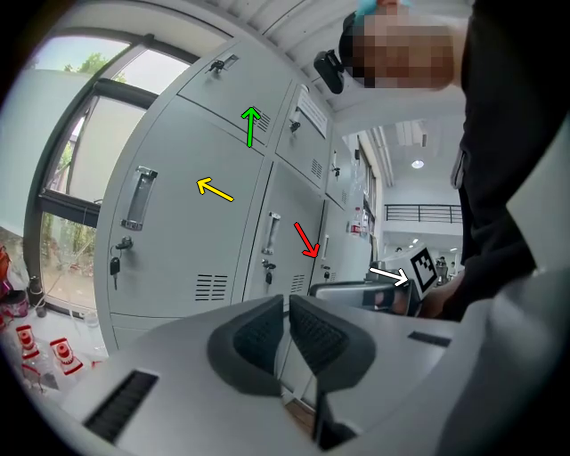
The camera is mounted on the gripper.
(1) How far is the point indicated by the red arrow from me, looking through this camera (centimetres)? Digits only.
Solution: 52.9
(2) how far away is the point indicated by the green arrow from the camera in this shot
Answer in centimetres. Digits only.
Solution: 29.8
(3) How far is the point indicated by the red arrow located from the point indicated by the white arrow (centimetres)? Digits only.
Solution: 39.5
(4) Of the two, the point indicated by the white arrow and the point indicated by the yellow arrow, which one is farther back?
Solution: point indicated by the yellow arrow
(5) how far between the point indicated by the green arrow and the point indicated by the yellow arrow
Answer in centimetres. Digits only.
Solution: 25.8
